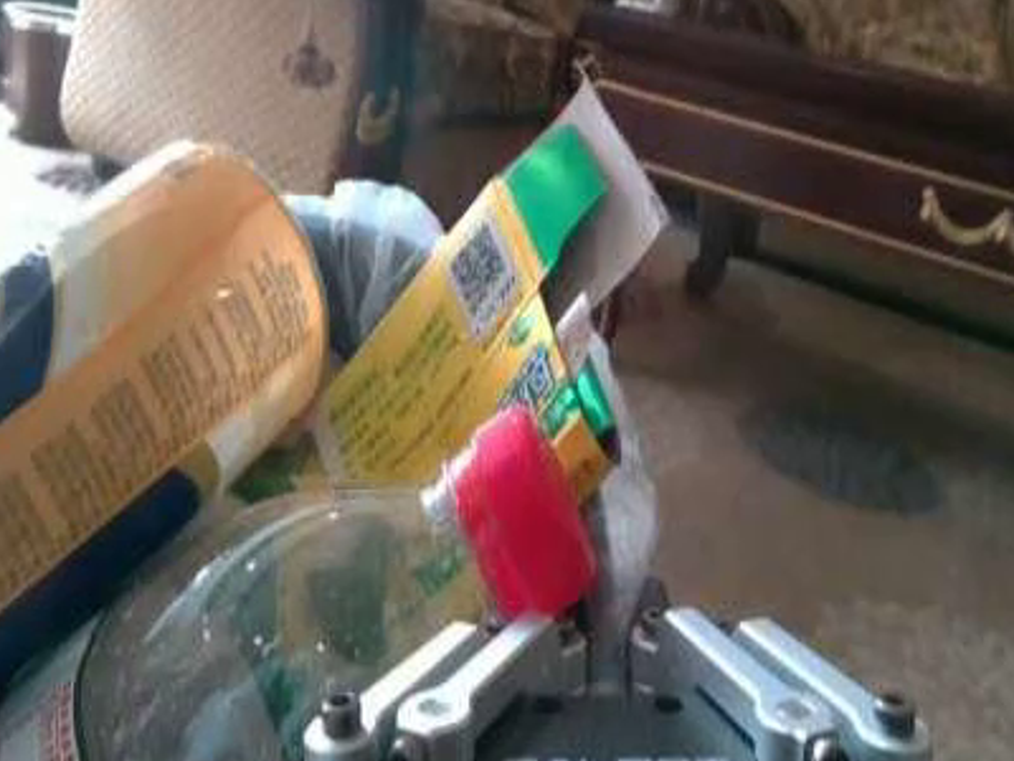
the red cap real width - 2.3 centimetres
the red cap depth from viewpoint - 16.1 centimetres
